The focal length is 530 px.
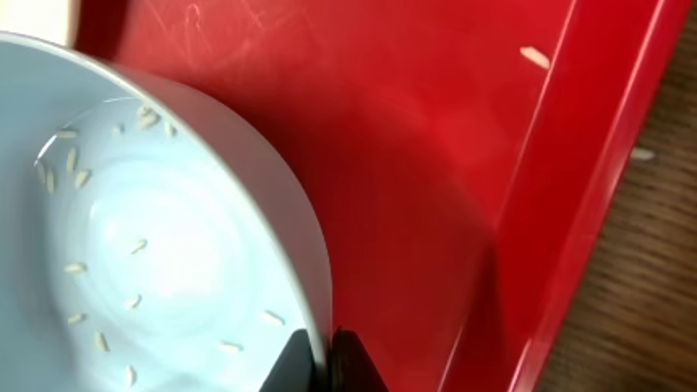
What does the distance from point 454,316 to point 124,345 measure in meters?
0.09

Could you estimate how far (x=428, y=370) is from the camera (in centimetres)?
13.1

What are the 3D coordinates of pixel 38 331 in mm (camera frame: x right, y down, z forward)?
(-82, 36, 137)

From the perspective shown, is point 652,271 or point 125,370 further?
point 125,370

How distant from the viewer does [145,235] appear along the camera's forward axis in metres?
0.13

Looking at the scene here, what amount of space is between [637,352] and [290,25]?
10.5 centimetres

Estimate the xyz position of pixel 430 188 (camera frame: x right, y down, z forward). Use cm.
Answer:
(1.8, -0.2, 11.8)

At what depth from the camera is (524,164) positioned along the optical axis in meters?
0.11

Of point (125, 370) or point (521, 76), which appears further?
point (125, 370)

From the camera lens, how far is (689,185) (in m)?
0.11

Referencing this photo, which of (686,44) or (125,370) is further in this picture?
(125,370)

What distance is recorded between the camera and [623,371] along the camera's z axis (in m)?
0.12

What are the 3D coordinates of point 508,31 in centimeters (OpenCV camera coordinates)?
(3.2, -3.3, 10.6)

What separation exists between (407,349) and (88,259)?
85 millimetres

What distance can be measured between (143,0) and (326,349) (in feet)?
0.30

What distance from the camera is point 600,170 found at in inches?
3.85

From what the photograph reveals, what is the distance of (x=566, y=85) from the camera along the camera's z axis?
4.10 inches

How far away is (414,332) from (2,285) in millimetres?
105

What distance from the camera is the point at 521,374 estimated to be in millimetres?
113

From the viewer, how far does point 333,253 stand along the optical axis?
0.13 meters

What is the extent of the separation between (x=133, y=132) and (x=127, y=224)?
0.078 feet
